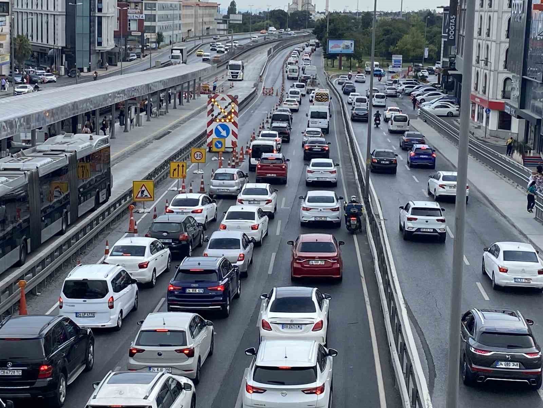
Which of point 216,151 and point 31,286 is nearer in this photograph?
point 31,286

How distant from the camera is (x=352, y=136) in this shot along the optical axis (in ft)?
184

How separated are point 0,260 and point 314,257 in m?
8.38

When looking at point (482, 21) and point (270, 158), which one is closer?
point (270, 158)

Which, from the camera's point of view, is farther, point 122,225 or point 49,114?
point 49,114

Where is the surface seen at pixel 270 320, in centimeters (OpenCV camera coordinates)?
(-2, 240, 1827)

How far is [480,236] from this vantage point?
32375 millimetres

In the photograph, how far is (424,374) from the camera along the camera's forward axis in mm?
17750

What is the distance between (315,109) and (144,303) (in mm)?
44902

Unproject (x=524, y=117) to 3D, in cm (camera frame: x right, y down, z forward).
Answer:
(1697, -578, 5959)

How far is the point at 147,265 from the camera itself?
78.4ft

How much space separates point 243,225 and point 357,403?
1411 cm

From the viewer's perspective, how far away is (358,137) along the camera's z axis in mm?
62594

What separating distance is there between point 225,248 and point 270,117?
48.0 m

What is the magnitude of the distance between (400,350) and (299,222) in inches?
700

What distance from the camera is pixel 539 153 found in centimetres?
5691

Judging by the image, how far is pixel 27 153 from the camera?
30062mm

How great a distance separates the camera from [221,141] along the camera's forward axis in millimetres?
42406

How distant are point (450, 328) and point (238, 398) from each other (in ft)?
16.6

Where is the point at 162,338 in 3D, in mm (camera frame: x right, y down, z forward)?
(-2007, 2455, 16266)

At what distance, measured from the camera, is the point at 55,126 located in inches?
2014

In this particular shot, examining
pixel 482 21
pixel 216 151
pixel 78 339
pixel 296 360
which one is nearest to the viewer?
pixel 296 360

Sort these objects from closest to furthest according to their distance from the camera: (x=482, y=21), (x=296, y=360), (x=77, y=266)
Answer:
1. (x=296, y=360)
2. (x=77, y=266)
3. (x=482, y=21)
